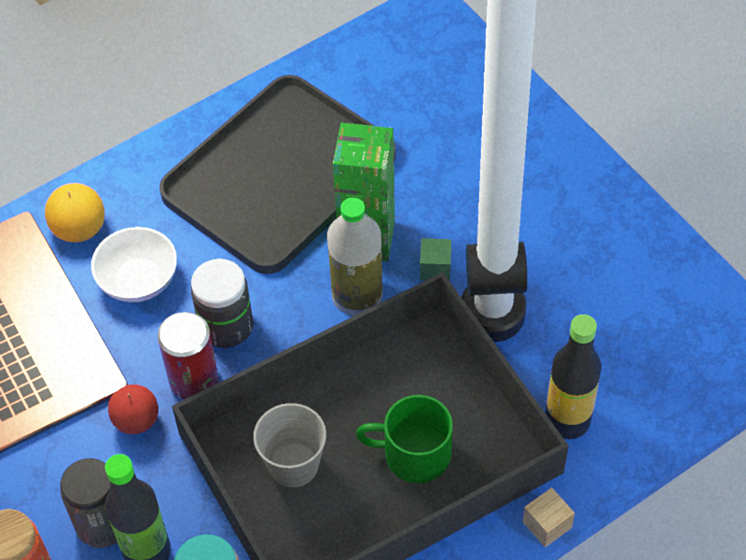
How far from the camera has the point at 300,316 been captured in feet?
7.10

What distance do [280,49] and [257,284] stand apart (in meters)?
1.25

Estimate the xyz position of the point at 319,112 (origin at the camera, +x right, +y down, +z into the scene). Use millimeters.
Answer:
(-80, -248, 2358)

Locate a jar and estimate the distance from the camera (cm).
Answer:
[223, 301], 204.5 cm

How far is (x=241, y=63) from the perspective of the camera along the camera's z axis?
332.4cm

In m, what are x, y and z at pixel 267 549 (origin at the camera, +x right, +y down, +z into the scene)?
(-0.131, 0.334, 1.973)

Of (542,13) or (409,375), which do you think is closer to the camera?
(409,375)

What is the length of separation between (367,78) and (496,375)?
0.56 m

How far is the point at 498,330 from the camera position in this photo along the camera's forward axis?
210.8 centimetres

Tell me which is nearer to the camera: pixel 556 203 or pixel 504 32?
pixel 504 32

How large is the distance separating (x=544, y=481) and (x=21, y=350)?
28.15 inches

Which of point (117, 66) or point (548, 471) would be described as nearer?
point (548, 471)

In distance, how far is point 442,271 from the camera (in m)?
2.17

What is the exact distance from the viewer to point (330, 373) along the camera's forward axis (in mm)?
2110

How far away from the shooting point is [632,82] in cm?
327.3

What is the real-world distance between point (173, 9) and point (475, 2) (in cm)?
64.6

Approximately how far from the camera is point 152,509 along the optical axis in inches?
73.04

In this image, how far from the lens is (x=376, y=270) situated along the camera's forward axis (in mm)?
2094
